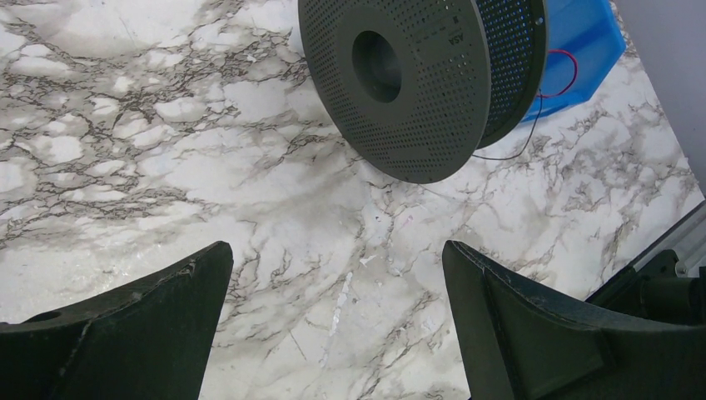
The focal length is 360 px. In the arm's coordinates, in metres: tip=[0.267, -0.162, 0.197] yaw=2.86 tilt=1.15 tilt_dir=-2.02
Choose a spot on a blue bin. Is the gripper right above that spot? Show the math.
Blue bin: at (584, 29)
Going straight down, the gripper lands at: (268, 274)
Offset right in the picture ≈ 0.327 m
Offset up in the picture ≈ 0.279 m
Picture right, in the arm's axes = (cos(yaw), sin(yaw)) = (cos(2.86), sin(2.86)) = (-0.961, 0.278)
Picture up, in the arm's axes = (-sin(yaw), cos(yaw)) = (-0.278, -0.961)
Move = offset right * picture right + offset up * picture up = 0.327 * (-0.961, 0.278) + 0.279 * (-0.278, -0.961) = (-0.392, -0.177) m
New position = tip + move = (0.267, -0.162) + (-0.392, -0.177) = (-0.125, -0.339) m
Distance to move = sqrt((-0.392)^2 + (-0.177)^2) = 0.430 m
Lined up (within 0.02 m)? 0.430 >= 0.02, so no
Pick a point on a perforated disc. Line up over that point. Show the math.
Perforated disc: at (398, 57)
Going straight down, the gripper lands at: (268, 274)
Offset right in the picture ≈ 0.058 m
Offset up in the picture ≈ 0.141 m
Picture right, in the arm's axes = (cos(yaw), sin(yaw)) = (cos(2.86), sin(2.86)) = (-0.961, 0.278)
Picture up, in the arm's axes = (-sin(yaw), cos(yaw)) = (-0.278, -0.961)
Move = offset right * picture right + offset up * picture up = 0.058 * (-0.961, 0.278) + 0.141 * (-0.278, -0.961) = (-0.095, -0.119) m
New position = tip + move = (0.267, -0.162) + (-0.095, -0.119) = (0.172, -0.281) m
Distance to move = sqrt((-0.095)^2 + (-0.119)^2) = 0.152 m
Lined up already (within 0.02 m)? 0.152 >= 0.02, so no
